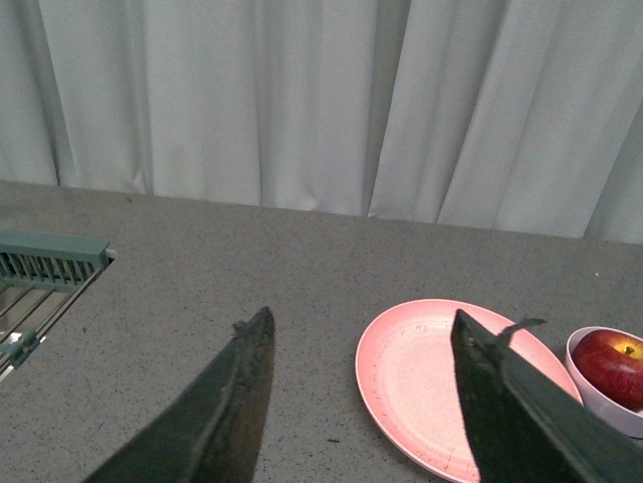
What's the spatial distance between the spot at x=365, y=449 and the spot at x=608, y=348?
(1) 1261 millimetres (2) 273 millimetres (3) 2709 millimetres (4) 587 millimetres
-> (2) 273 millimetres
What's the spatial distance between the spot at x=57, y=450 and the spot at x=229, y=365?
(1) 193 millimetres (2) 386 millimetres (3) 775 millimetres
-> (2) 386 millimetres
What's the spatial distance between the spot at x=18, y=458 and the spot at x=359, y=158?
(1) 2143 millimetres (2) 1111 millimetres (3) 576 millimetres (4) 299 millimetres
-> (3) 576 millimetres
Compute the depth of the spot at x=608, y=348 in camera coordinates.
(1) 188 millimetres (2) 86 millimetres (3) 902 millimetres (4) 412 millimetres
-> (4) 412 millimetres
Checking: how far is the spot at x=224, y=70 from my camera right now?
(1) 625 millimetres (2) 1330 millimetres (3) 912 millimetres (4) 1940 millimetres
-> (1) 625 millimetres
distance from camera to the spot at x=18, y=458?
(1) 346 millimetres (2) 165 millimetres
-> (1) 346 millimetres
